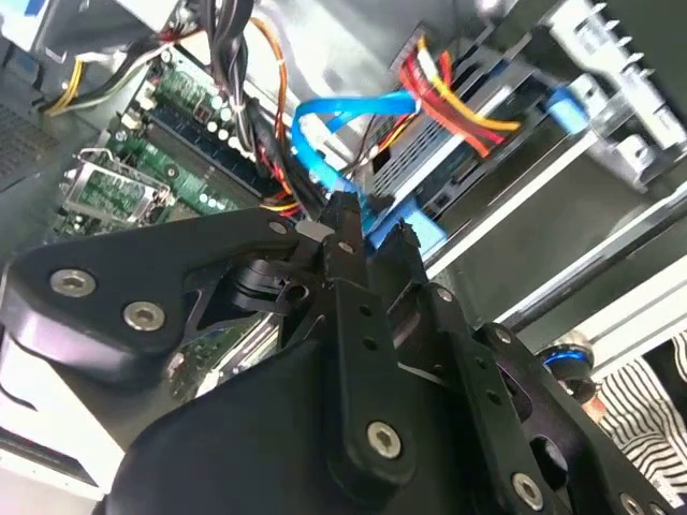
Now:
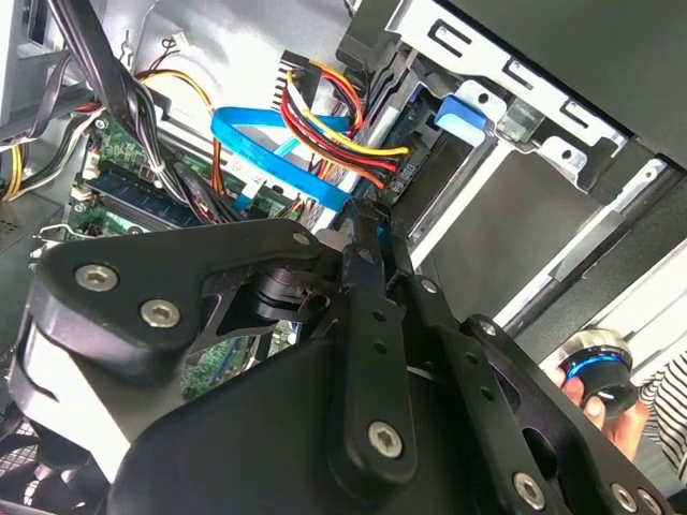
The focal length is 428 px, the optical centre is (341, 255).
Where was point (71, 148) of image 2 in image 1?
[128, 75]
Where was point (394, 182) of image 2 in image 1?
[500, 151]
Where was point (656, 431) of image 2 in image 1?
hidden
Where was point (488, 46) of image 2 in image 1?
[617, 49]
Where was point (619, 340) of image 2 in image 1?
[586, 342]
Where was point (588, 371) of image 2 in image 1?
[556, 364]
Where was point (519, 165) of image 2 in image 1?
hidden
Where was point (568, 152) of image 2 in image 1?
[641, 151]
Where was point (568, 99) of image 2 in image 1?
[662, 105]
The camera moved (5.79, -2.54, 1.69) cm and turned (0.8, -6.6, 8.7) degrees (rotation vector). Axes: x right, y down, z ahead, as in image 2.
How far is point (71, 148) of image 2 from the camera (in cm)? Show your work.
Match in image 1: (128, 75)
Lens distortion: small
With the camera's turn undone = (128, 75) rotated by (-0.8, 6.6, -8.7) degrees = (165, 120)
Shift in x = 165 - 71 = 94 px
Pixels from centre = 165 - 341 = -176 px
Depth = (focal length * move right - pixels from centre * move ahead) / shift = (428 * 5.79 - (-176) * 1.69) / 94 = (2478.12 - (-297.44)) / 94 = 2775.56 / 94 = 29.5 cm
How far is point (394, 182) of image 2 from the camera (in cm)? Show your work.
Match in image 1: (500, 151)
Lens distortion: small
With the camera's turn undone = (500, 151) rotated by (-0.8, 6.6, -8.7) degrees = (540, 125)
Shift in x = 540 - 394 = 146 px
Pixels from centre = 540 - 341 = 199 px
Depth = (focal length * move right - pixels from centre * move ahead) / shift = (428 * 5.79 - 199 * 1.69) / 146 = (2478.12 - 336.31) / 146 = 2141.81 / 146 = 14.7 cm
